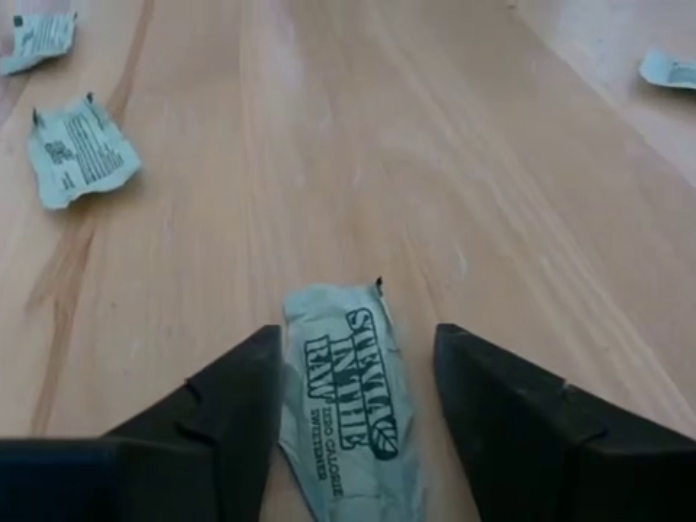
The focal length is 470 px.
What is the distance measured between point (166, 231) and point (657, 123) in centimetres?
16.8

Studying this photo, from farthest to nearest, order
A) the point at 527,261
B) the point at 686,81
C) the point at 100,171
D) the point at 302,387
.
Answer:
the point at 686,81, the point at 100,171, the point at 527,261, the point at 302,387

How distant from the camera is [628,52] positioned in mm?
195

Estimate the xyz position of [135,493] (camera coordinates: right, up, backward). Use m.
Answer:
(-0.017, -0.019, -0.037)

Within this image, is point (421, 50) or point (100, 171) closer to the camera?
point (100, 171)

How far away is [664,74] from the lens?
17.8 cm

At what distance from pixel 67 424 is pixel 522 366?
0.333 ft

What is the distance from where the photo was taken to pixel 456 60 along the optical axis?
199 millimetres

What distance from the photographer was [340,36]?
0.218m

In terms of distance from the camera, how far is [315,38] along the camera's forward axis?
21.9 centimetres

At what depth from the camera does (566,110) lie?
0.569ft

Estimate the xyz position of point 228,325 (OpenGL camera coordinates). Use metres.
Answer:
(-0.032, -0.017, -0.122)

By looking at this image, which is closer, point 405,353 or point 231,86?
point 405,353

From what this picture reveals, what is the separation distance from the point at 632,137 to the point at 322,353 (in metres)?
0.129

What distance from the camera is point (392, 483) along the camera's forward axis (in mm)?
96

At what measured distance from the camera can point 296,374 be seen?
0.364 feet

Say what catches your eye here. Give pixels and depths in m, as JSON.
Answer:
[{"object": "pale green sachet", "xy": [344, 392], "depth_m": 0.108}]
